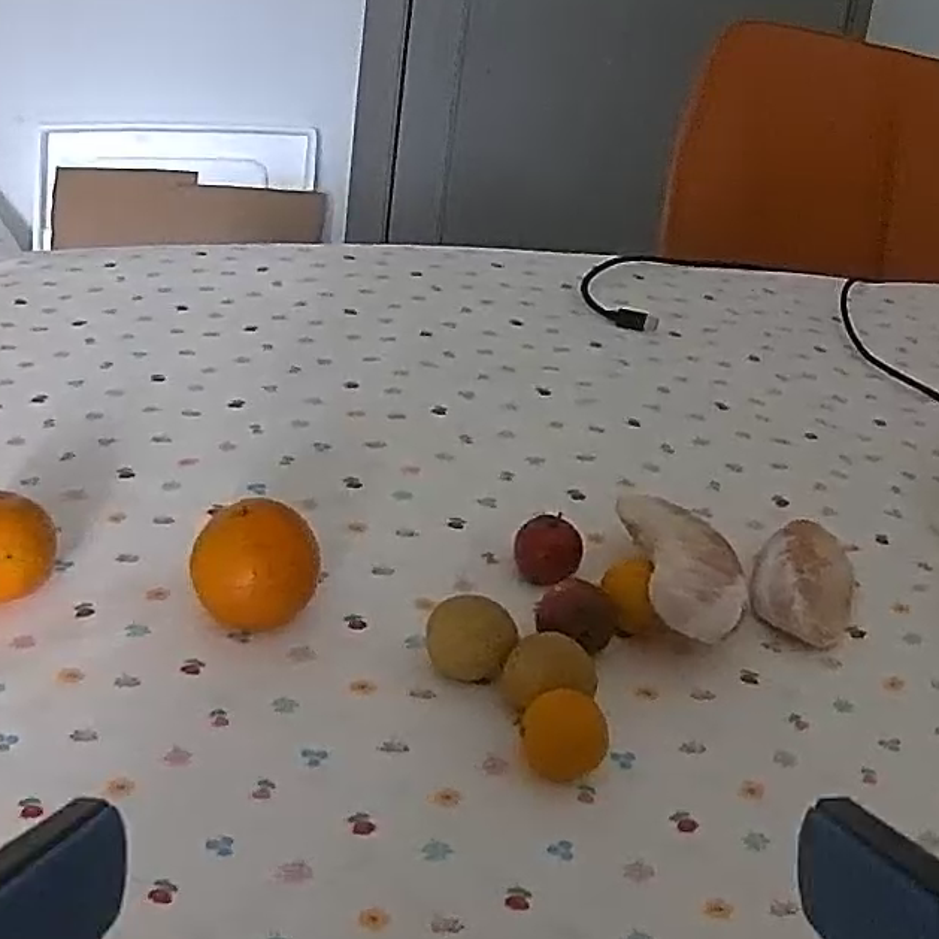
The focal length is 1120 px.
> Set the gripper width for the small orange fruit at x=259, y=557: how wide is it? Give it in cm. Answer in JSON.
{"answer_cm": 4.2}
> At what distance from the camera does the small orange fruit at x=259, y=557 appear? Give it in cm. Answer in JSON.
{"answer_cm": 33.9}
